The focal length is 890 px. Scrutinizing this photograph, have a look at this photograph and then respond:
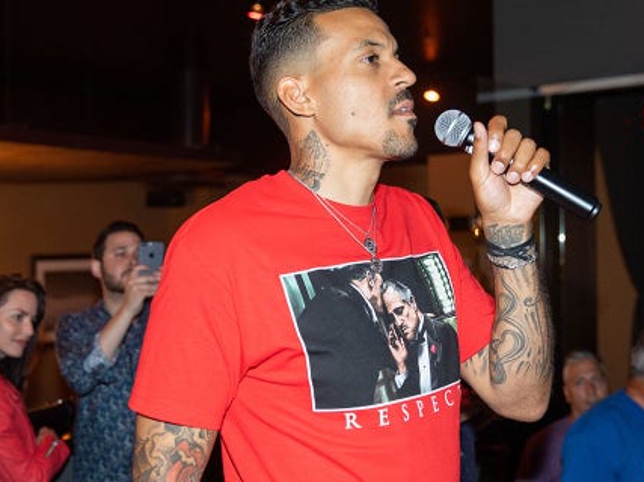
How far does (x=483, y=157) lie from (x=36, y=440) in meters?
2.27

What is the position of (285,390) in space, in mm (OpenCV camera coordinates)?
(-49, 205, 1217)

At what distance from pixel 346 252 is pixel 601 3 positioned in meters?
3.11

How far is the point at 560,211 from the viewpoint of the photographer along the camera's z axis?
4006 millimetres

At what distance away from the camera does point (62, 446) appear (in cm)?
312

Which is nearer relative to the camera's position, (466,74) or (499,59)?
(499,59)

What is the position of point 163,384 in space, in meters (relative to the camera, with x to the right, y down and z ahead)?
(-0.21, 0.19, 1.18)

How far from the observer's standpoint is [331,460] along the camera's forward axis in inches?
47.0

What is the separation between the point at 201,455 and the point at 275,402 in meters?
0.12

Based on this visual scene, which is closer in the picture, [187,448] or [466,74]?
[187,448]

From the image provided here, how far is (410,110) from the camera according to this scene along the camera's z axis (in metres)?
1.35

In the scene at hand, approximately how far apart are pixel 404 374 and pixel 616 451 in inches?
75.5

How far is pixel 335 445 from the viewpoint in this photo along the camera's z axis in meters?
1.19

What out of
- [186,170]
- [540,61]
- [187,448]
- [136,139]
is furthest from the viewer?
[136,139]

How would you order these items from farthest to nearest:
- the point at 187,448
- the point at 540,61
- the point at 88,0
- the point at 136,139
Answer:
the point at 136,139
the point at 88,0
the point at 540,61
the point at 187,448

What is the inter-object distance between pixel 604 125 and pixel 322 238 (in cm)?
419

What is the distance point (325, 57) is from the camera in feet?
4.44

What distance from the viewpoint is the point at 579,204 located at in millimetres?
1316

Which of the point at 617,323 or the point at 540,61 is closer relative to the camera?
the point at 540,61

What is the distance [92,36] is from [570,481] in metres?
4.63

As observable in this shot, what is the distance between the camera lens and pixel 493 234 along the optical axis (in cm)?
141

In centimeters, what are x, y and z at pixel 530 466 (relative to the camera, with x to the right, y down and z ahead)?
(80, 86, 341)

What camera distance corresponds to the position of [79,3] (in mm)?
5273
